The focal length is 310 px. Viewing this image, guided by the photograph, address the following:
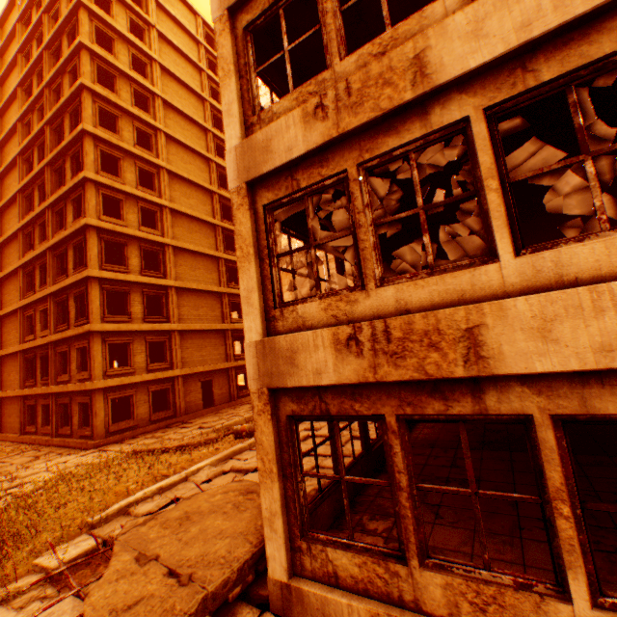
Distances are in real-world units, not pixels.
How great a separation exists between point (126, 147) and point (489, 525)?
84.6ft

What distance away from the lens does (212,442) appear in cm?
1159

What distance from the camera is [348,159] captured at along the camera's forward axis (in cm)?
388

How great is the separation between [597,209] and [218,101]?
3601 cm

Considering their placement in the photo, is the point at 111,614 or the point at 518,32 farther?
the point at 111,614

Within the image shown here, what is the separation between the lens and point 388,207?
22.1ft

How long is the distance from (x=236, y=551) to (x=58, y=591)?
3.10m

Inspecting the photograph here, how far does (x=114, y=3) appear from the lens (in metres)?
22.0

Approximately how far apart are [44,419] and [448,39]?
89.2 feet

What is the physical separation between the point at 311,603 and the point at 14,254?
105 ft

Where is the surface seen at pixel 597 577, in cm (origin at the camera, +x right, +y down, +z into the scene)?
(243, 227, 259)

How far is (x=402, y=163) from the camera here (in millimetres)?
5078

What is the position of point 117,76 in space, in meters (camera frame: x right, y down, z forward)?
(-13.13, -15.91, 21.17)

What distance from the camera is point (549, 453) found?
2727 mm

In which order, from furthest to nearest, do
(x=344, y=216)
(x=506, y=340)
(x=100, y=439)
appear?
(x=100, y=439), (x=344, y=216), (x=506, y=340)

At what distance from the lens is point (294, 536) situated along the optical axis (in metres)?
4.02

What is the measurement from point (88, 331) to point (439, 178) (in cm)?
1868

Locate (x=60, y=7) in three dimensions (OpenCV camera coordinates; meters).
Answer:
(-17.49, -21.22, 21.73)

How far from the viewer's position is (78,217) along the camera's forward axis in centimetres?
1942

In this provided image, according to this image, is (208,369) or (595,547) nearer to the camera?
(595,547)

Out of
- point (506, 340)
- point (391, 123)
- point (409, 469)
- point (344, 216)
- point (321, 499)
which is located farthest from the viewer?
point (344, 216)

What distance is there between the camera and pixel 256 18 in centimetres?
481

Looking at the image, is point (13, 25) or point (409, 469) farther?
point (13, 25)
